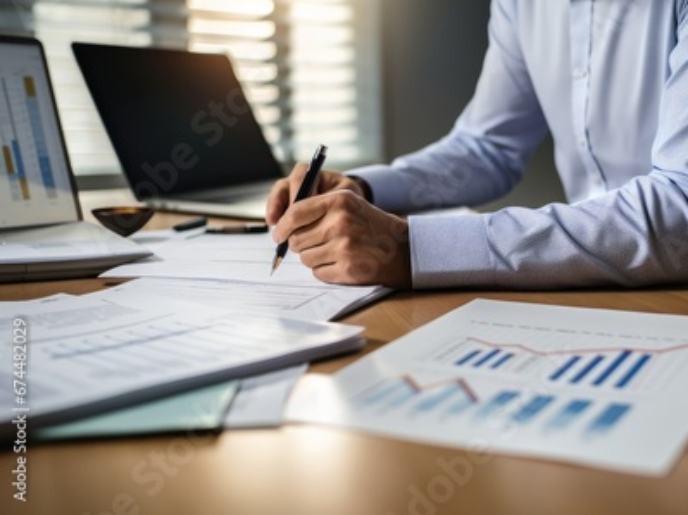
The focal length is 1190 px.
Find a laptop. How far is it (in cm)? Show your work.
Position in the image: (181, 128)
Opposite edges: (73, 43), (264, 207)
Apparent size = sqrt((264 - 73)**2 + (207 - 43)**2) = 252 px
True size ~ 30.7 cm
Depth = focal length * true size / apparent size = 1190 * 30.7 / 252 = 145.0 cm
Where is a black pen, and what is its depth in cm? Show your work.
Position in the image: (302, 195)
Opposite edges: (271, 274), (323, 145)
Apparent size = sqrt((323 - 271)**2 + (274 - 145)**2) = 139 px
True size ~ 11.4 cm
Depth = focal length * true size / apparent size = 1190 * 11.4 / 139 = 97.6 cm
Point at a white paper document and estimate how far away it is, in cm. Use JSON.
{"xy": [542, 383], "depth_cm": 68.4}
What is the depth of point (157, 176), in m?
1.40
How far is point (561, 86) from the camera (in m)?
1.34
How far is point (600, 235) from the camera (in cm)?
91.1
